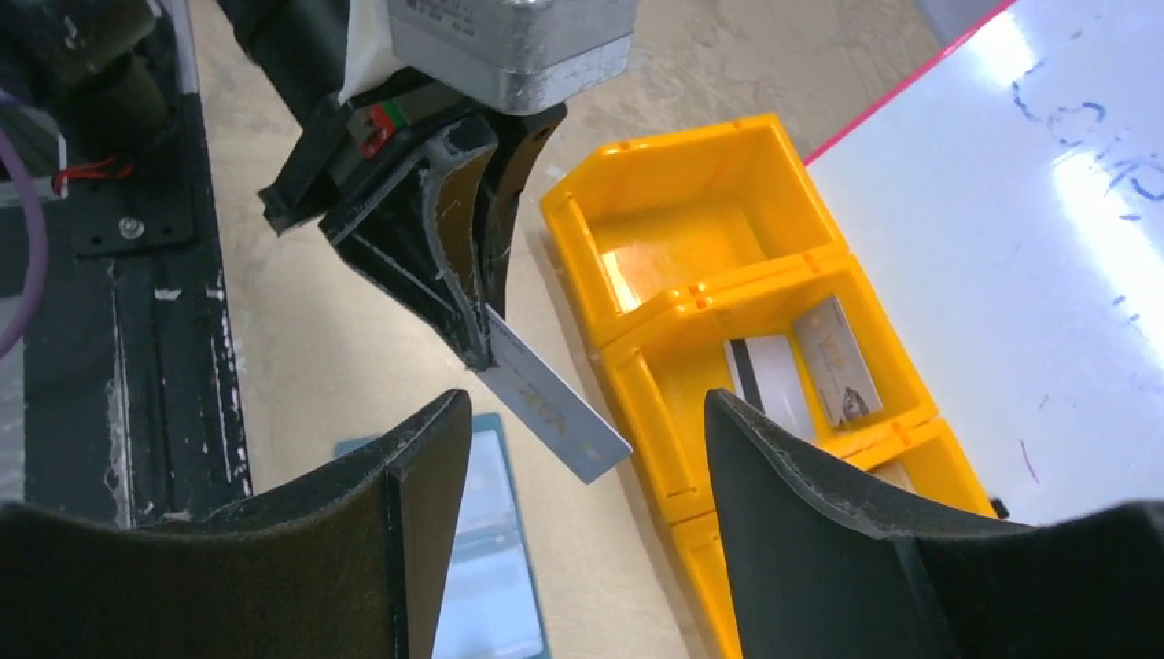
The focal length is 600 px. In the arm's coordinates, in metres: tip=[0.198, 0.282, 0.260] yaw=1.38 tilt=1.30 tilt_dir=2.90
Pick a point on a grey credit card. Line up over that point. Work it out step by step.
Grey credit card: pixel (556, 413)
Where the gripper would land: (518, 514)
Gap right in the image ≈ 0.004 m
Gap up in the image ≈ 0.022 m
Image right, in the arm's axes = (cos(yaw), sin(yaw)) = (cos(1.38), sin(1.38)) = (0.190, 0.982)
Image up, in the arm's axes = (-sin(yaw), cos(yaw)) = (-0.982, 0.190)
Move = gap right × image right + gap up × image up = 0.004 × (0.190, 0.982) + 0.022 × (-0.982, 0.190) = (-0.021, 0.008) m
Target = tip + move = (0.198, 0.282) + (-0.021, 0.008) = (0.177, 0.290) m
Distance to move = √((-0.021)² + 0.008²) = 0.022 m
Already lined up (within 0.02 m)? 0.022 ≥ 0.02, so no
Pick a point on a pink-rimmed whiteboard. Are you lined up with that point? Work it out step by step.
Pink-rimmed whiteboard: pixel (1045, 180)
Where the gripper would land: (518, 514)
Gap right in the image ≈ 0.325 m
Gap up in the image ≈ 0.203 m
Image right, in the arm's axes = (cos(yaw), sin(yaw)) = (cos(1.38), sin(1.38)) = (0.190, 0.982)
Image up, in the arm's axes = (-sin(yaw), cos(yaw)) = (-0.982, 0.190)
Move = gap right × image right + gap up × image up = 0.325 × (0.190, 0.982) + 0.203 × (-0.982, 0.190) = (-0.138, 0.358) m
Target = tip + move = (0.198, 0.282) + (-0.138, 0.358) = (0.060, 0.640) m
Distance to move = √((-0.138)² + 0.358²) = 0.384 m
Lined up (within 0.02 m)? 0.384 ≥ 0.02, so no
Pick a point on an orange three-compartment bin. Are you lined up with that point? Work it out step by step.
Orange three-compartment bin: pixel (688, 180)
Where the gripper would land: (518, 514)
Gap right in the image ≈ 0.115 m
Gap up in the image ≈ 0.247 m
Image right, in the arm's axes = (cos(yaw), sin(yaw)) = (cos(1.38), sin(1.38)) = (0.190, 0.982)
Image up, in the arm's axes = (-sin(yaw), cos(yaw)) = (-0.982, 0.190)
Move = gap right × image right + gap up × image up = 0.115 × (0.190, 0.982) + 0.247 × (-0.982, 0.190) = (-0.221, 0.160) m
Target = tip + move = (0.198, 0.282) + (-0.221, 0.160) = (-0.023, 0.442) m
Distance to move = √((-0.221)² + 0.160²) = 0.273 m
Lined up (within 0.02 m)? 0.273 ≥ 0.02, so no
